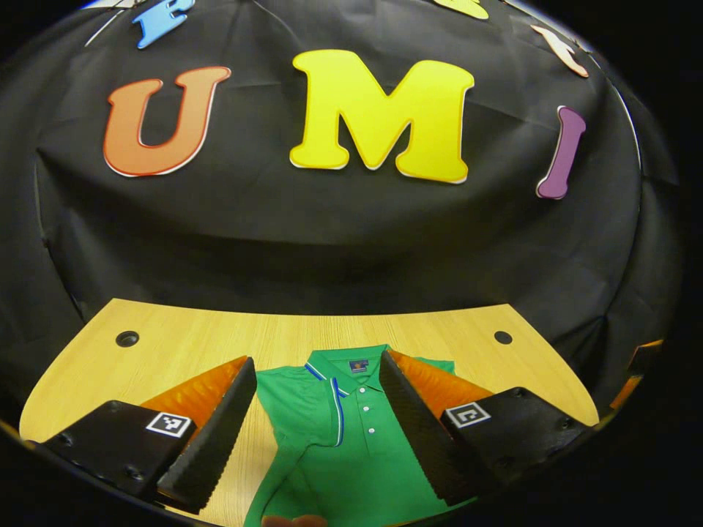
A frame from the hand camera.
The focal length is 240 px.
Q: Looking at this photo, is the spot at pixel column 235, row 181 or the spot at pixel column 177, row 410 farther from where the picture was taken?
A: the spot at pixel column 235, row 181
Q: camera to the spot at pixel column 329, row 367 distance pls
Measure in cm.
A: about 34 cm
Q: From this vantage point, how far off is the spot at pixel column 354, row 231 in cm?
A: about 40 cm
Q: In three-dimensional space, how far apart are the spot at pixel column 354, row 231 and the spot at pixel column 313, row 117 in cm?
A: about 23 cm
